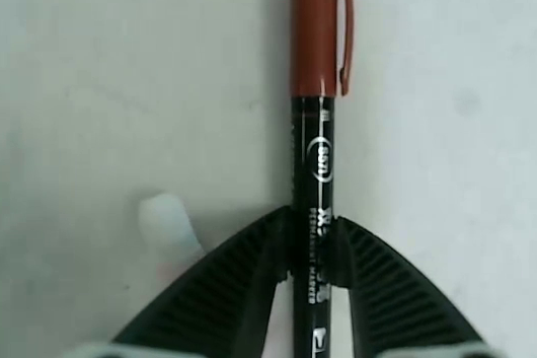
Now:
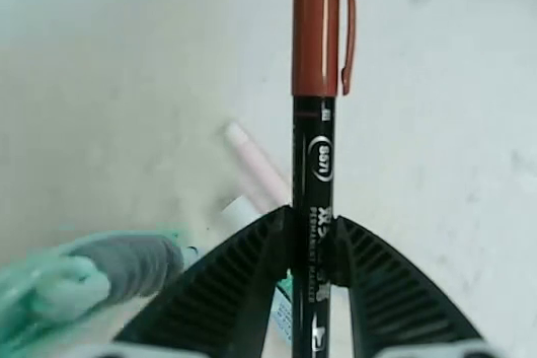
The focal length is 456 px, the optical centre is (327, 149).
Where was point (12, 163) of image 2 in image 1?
out of view
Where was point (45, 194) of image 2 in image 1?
out of view
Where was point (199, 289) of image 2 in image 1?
on the gripper
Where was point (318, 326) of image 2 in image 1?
moved
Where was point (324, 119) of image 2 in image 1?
moved
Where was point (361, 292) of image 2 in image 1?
on the gripper
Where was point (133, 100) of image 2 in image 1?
out of view
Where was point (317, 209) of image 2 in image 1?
moved
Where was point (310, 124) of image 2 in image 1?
moved
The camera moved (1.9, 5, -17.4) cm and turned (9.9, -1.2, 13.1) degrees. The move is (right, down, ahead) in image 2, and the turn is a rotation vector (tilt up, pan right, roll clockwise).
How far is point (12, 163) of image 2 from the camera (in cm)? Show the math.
In image 1: out of view, so can't triangulate
Depth ≈ 27.1 cm
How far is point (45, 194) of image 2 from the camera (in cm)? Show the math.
In image 1: out of view, so can't triangulate
Depth ≈ 26.9 cm
